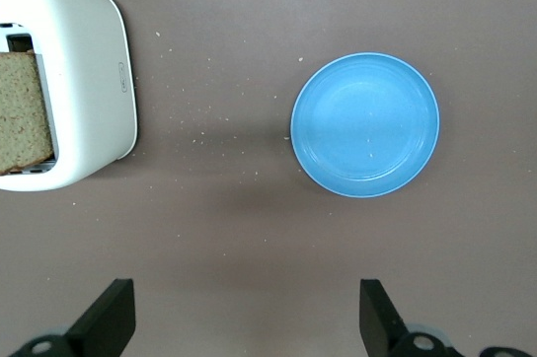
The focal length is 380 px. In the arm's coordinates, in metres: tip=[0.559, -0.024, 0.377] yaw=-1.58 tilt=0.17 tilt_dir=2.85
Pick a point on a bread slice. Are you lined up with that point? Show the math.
Bread slice: at (0, 118)
Where the gripper would land: (278, 117)
Offset right in the picture ≈ -0.241 m
Offset up in the picture ≈ 0.042 m
Picture right, in the arm's axes = (cos(yaw), sin(yaw)) = (cos(-1.58), sin(-1.58)) = (-0.009, -1.000)
Picture up, in the arm's axes = (-sin(yaw), cos(yaw)) = (1.000, -0.009)
Move = offset right × picture right + offset up × picture up = -0.241 × (-0.009, -1.000) + 0.042 × (1.000, -0.009) = (0.044, 0.241) m
New position = tip + move = (0.559, -0.024) + (0.044, 0.241) = (0.603, 0.217) m
Length of the move = √(0.044² + 0.241²) = 0.245 m
Lined up (within 0.02 m)? 0.245 ≥ 0.02, so no
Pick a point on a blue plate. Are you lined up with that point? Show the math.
Blue plate: at (364, 118)
Where the gripper would land: (278, 117)
Offset right in the picture ≈ 0.119 m
Offset up in the picture ≈ -0.002 m
Picture right, in the arm's axes = (cos(yaw), sin(yaw)) = (cos(-1.58), sin(-1.58)) = (-0.009, -1.000)
Picture up, in the arm's axes = (-sin(yaw), cos(yaw)) = (1.000, -0.009)
Move = offset right × picture right + offset up × picture up = 0.119 × (-0.009, -1.000) + (-0.002) × (1.000, -0.009) = (-0.003, -0.119) m
New position = tip + move = (0.559, -0.024) + (-0.003, -0.119) = (0.556, -0.143) m
Length of the move = √((-0.003)² + (-0.119)²) = 0.119 m
Lined up (within 0.02 m)? 0.119 ≥ 0.02, so no
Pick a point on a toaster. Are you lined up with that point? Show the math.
Toaster: at (7, 10)
Where the gripper would land: (278, 117)
Offset right in the picture ≈ -0.247 m
Offset up in the picture ≈ 0.138 m
Picture right, in the arm's axes = (cos(yaw), sin(yaw)) = (cos(-1.58), sin(-1.58)) = (-0.009, -1.000)
Picture up, in the arm's axes = (-sin(yaw), cos(yaw)) = (1.000, -0.009)
Move = offset right × picture right + offset up × picture up = -0.247 × (-0.009, -1.000) + 0.138 × (1.000, -0.009) = (0.140, 0.246) m
New position = tip + move = (0.559, -0.024) + (0.140, 0.246) = (0.699, 0.222) m
Length of the move = √(0.140² + 0.246²) = 0.283 m
Lined up (within 0.02 m)? 0.283 ≥ 0.02, so no
